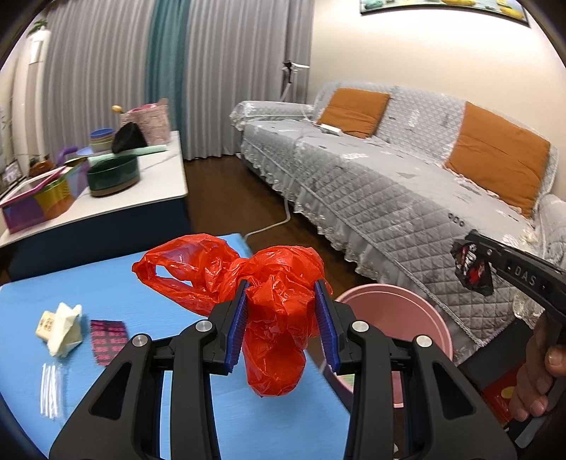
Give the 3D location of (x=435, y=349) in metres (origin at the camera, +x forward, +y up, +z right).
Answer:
(0.054, -0.041, 0.053)

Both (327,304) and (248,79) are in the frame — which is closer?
(327,304)

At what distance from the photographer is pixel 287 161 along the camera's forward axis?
1054mm

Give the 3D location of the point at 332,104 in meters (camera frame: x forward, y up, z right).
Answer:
(1.425, 0.958, 0.370)

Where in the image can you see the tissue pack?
(62, 327)

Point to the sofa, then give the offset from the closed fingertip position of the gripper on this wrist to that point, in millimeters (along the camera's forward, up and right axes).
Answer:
(389, 184), offset (436, 168, 306)

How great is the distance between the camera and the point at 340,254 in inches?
36.34

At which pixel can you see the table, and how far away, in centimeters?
(117, 283), 29.2 centimeters

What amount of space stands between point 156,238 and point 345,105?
1481mm

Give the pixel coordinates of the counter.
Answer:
[156, 191]

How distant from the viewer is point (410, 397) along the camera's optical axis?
4.6 centimetres

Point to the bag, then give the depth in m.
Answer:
(279, 318), 0.091 m

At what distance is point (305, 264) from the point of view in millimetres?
115

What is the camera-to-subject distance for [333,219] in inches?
32.37

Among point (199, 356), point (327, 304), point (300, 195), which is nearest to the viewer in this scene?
point (199, 356)

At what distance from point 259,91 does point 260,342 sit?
94.81 inches

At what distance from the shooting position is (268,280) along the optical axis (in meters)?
0.103

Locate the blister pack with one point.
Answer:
(108,340)

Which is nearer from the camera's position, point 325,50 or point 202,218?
point 202,218

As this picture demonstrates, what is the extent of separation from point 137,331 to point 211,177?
155.1 cm

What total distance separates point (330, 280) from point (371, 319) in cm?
37.7

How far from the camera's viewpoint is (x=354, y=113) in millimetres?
1260

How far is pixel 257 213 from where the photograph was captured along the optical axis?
1.185 meters
